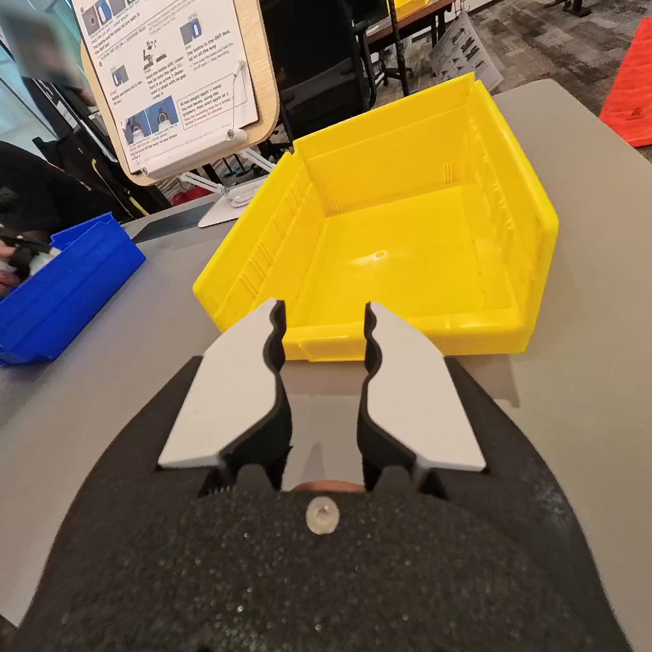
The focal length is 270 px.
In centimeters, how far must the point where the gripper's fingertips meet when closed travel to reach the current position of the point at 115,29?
62.4

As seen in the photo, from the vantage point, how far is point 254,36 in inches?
14.55

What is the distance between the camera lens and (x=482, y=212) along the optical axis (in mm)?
233

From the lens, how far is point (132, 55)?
0.430 metres

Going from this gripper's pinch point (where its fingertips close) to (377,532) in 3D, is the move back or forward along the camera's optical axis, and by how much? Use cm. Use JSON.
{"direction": "back", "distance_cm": 9.6}

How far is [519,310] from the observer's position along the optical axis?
0.149m

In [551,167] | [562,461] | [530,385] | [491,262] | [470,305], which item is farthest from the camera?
[551,167]

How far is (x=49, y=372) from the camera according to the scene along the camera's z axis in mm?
421

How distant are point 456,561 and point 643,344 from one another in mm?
211

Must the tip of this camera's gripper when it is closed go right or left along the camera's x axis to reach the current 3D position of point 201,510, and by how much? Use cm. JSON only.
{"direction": "left", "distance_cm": 2.2}

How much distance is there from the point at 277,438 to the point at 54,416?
1.415 ft

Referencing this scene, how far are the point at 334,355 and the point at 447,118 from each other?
302 mm

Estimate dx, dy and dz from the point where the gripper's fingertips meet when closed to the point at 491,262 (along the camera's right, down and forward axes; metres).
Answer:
(0.124, -0.037, 0.061)

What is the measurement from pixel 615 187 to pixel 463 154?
0.466 feet

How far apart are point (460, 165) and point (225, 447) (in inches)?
15.49

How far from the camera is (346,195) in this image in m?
0.386

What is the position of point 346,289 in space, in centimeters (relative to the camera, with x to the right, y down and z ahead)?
(2.2, -3.9, 29.4)

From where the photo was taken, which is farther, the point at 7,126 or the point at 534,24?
the point at 7,126

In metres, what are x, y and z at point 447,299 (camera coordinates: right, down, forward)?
(0.106, -0.024, 0.238)

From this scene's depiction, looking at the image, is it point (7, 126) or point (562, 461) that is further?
point (7, 126)

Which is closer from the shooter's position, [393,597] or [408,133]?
[393,597]

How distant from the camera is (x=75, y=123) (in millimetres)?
979

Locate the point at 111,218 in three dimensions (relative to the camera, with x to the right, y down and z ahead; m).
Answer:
(-0.417, -0.209, 0.531)

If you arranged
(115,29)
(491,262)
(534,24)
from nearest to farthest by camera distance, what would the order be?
1. (491,262)
2. (115,29)
3. (534,24)

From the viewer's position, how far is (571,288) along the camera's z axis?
0.670ft

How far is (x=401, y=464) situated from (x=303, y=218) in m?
0.329

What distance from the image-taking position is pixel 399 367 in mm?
87
